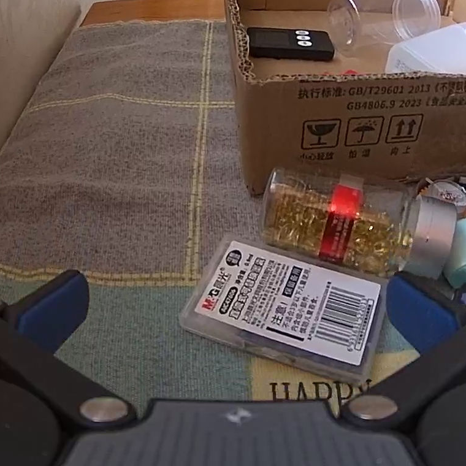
Input: Sliding the camera sideways to centre the capsule bottle at column 354, row 218, which way should it move, right or left?
Output: Right
Input: For someone being photographed and looking back at this camera, is the cloth at column 121, row 148 on their left or right?
Output: Right
